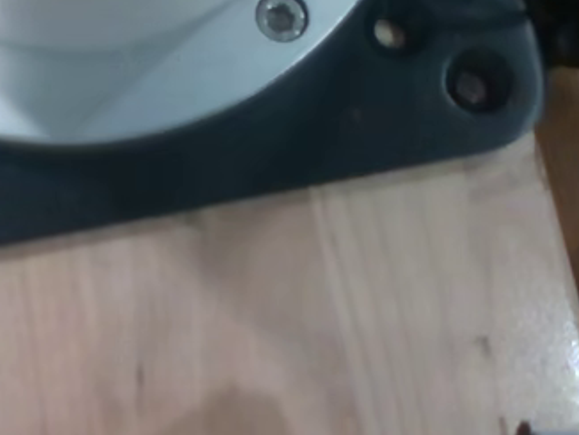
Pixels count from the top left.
* **sensor-to-spot at pixel (111, 407) distance (millimeters):** 180
* **closer: the spot at pixel (84, 256) or the spot at pixel (572, 253):** spot at pixel (84, 256)
* **distance from camera to the spot at pixel (341, 9) (millimeters):** 170
* **d(the spot at pixel (341, 9), the spot at pixel (84, 256)) (millimeters):** 59
